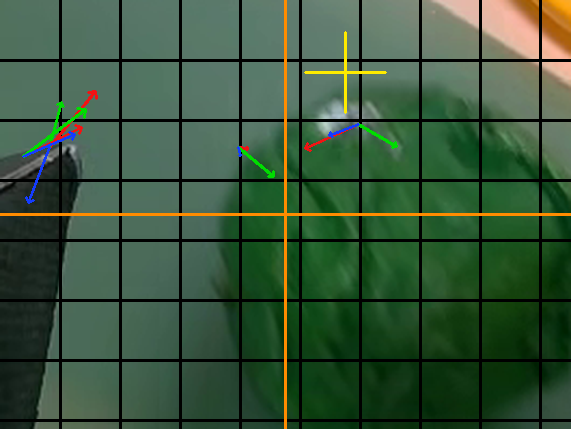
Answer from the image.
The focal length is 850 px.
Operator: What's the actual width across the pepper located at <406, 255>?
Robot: around 5.5cm
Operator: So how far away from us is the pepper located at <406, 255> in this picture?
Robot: around 11.5cm
